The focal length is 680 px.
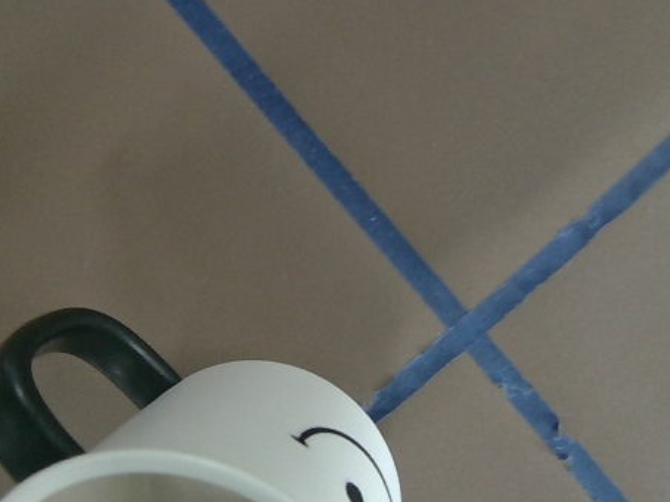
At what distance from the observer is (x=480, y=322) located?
0.247 metres

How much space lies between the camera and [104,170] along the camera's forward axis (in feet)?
0.788

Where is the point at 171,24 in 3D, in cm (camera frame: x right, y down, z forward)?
(-5.6, -7.8, 24.0)

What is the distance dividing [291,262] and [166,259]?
44mm

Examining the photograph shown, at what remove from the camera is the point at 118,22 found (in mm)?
239

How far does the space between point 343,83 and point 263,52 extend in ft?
0.098

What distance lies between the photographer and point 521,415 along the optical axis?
9.79 inches

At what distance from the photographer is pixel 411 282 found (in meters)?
0.246

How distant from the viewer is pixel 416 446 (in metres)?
0.248

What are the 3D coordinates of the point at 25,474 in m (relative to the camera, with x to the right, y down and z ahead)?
(-0.068, 0.049, 0.149)

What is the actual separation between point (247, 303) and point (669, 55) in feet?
0.573

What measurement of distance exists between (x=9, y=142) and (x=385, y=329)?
14.7 cm

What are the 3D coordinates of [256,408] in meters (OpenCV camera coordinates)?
(-0.019, 0.037, 0.160)

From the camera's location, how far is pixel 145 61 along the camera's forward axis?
24.0 cm

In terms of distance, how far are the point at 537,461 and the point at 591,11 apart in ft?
0.535

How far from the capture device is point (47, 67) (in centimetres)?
23.8

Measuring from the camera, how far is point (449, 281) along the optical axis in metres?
0.246
